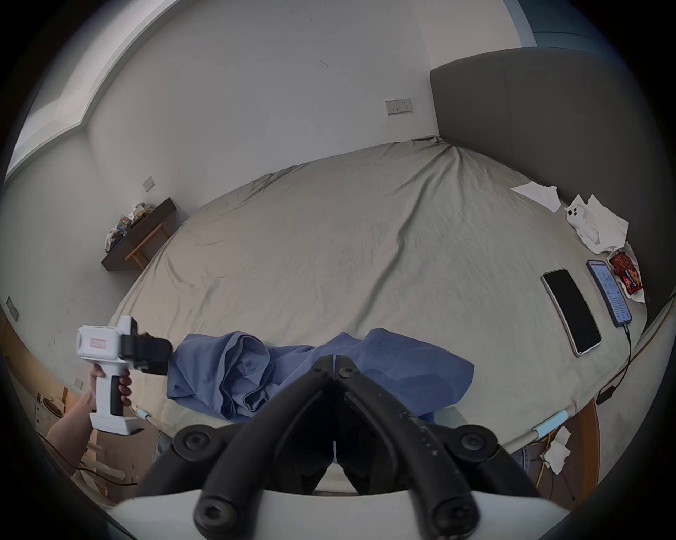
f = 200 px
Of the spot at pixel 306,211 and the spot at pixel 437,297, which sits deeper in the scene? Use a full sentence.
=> In this photo, of the spot at pixel 306,211 and the spot at pixel 437,297, the more distant one is the spot at pixel 306,211.
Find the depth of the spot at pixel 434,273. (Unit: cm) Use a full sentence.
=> Seen from the camera, the spot at pixel 434,273 lies at a depth of 30.7 cm.
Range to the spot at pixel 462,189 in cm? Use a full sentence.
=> The distance from the camera to the spot at pixel 462,189 is 48.2 cm.
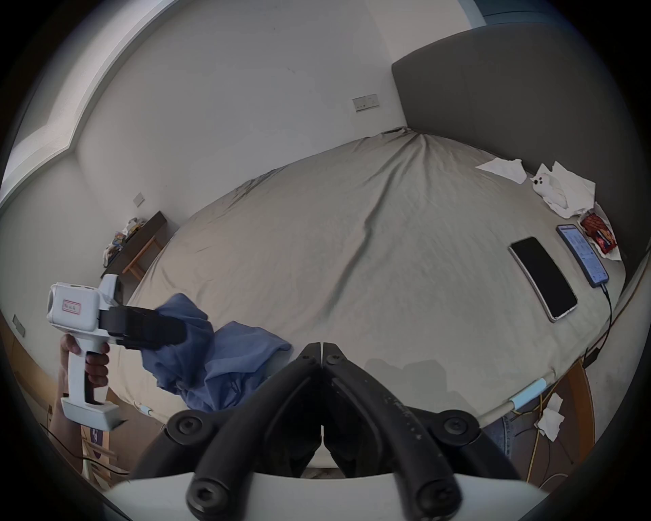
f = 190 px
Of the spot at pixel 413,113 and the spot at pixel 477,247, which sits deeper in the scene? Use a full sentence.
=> In this photo, of the spot at pixel 413,113 and the spot at pixel 477,247, the more distant one is the spot at pixel 413,113.
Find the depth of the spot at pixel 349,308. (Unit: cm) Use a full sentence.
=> Seen from the camera, the spot at pixel 349,308 lies at a depth of 28.2 cm.
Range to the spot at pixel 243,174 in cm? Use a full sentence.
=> The distance from the camera to the spot at pixel 243,174 is 130.5 cm.
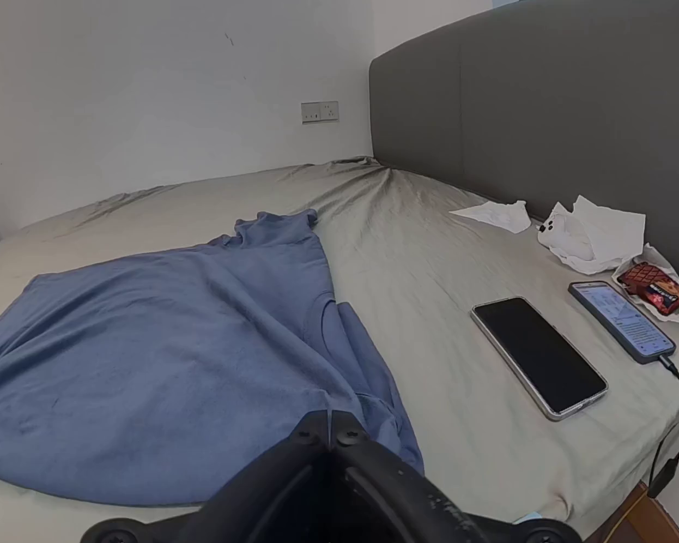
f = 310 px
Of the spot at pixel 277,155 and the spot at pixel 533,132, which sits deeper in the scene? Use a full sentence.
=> In this photo, of the spot at pixel 277,155 and the spot at pixel 533,132, the more distant one is the spot at pixel 277,155.
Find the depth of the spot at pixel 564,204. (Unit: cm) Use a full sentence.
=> Seen from the camera, the spot at pixel 564,204 lies at a depth of 49.2 cm.
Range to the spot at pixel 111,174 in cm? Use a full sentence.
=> The distance from the camera to the spot at pixel 111,174 is 117.4 cm.
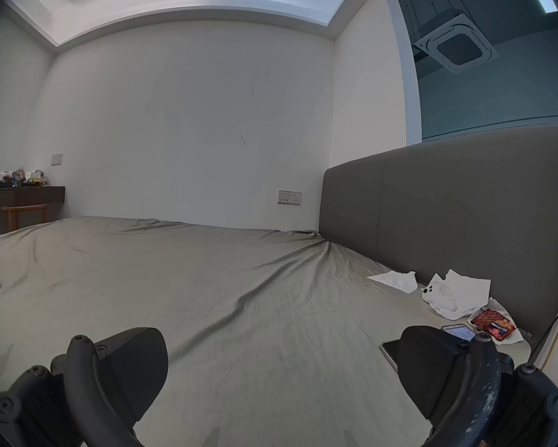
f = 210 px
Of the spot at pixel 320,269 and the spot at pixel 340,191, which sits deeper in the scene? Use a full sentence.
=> In this photo, of the spot at pixel 320,269 and the spot at pixel 340,191, the more distant one is the spot at pixel 340,191.
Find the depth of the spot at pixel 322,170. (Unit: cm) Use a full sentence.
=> Seen from the camera, the spot at pixel 322,170 lies at a depth of 156.3 cm.
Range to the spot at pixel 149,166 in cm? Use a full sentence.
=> The distance from the camera to the spot at pixel 149,166 is 131.0 cm.
